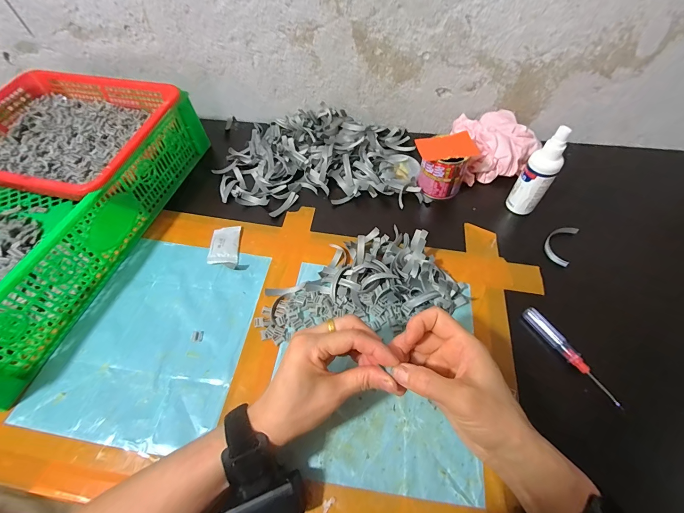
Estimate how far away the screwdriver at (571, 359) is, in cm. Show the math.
Opposite edges: (524, 310), (622, 407)
Physical size across the view ≈ 15.2 cm
Apparent size = √((622 − 524)² + (407 − 310)²) = 138 px
Focal length ≈ 320 px
Distance from the camera = focal length × physical size ÷ apparent size = 320 × 15.2 ÷ 138 = 35.2 cm
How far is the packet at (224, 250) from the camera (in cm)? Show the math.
Opposite edges: (232, 226), (232, 268)
Physical size across the view ≈ 6.0 cm
Apparent size = 268 − 226 = 42 px
Distance from the camera = focal length × physical size ÷ apparent size = 320 × 6.0 ÷ 42 = 45.7 cm
